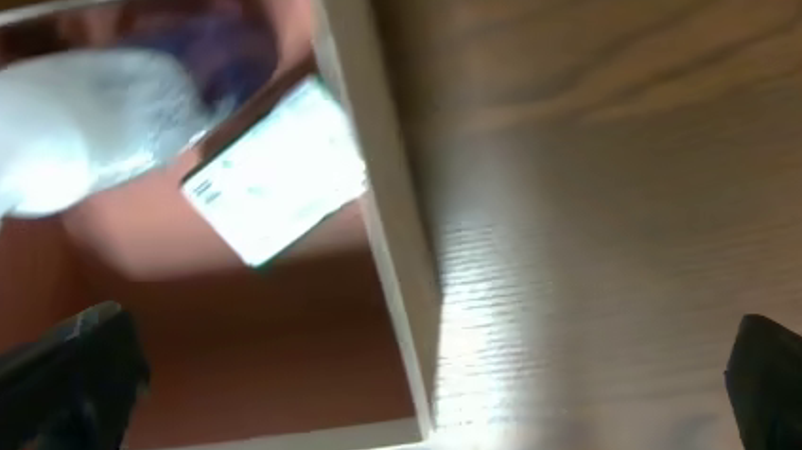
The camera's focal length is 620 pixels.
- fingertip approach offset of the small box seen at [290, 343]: 7.1 inches
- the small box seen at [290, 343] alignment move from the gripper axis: Left: 2.9 inches and down: 6.6 inches
